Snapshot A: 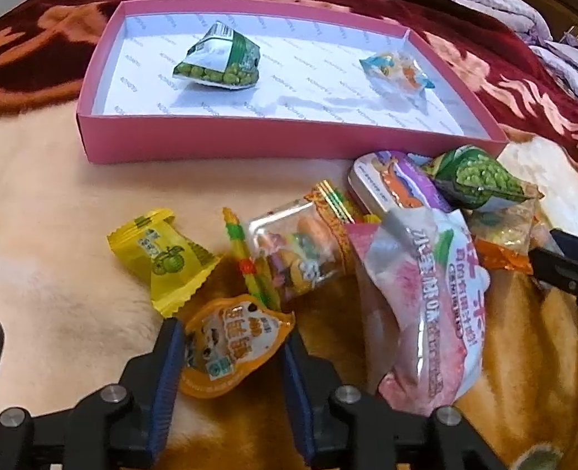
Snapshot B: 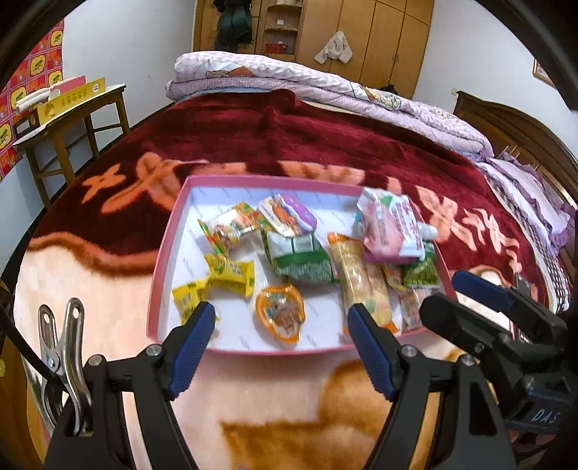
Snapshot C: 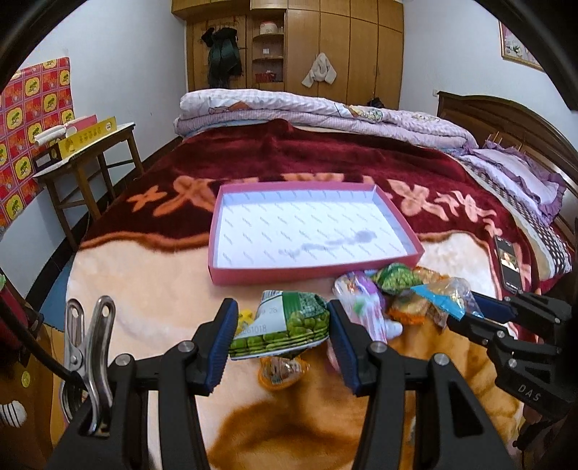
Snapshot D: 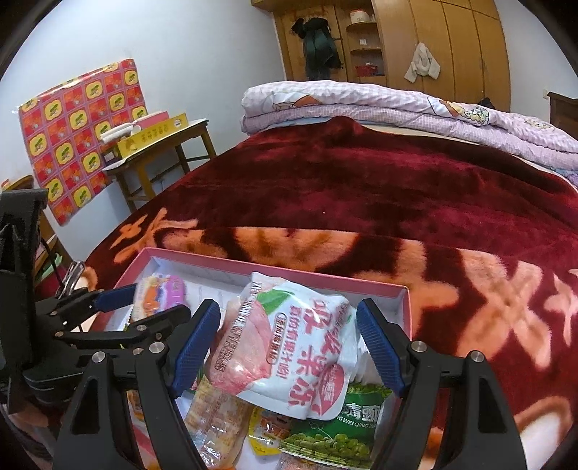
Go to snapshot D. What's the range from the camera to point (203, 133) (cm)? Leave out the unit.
119.5
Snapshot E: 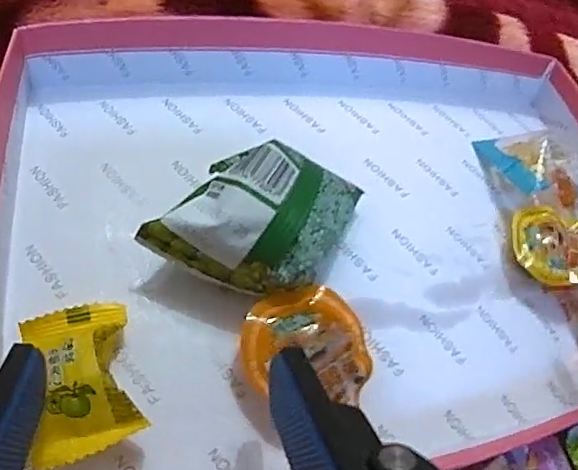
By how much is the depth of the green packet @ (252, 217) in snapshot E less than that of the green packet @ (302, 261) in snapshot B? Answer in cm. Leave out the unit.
2.6
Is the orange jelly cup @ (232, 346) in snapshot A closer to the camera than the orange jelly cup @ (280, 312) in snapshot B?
yep
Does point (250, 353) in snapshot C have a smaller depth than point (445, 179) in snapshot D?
yep
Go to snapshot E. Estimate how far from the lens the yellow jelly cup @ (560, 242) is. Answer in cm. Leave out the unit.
19.3
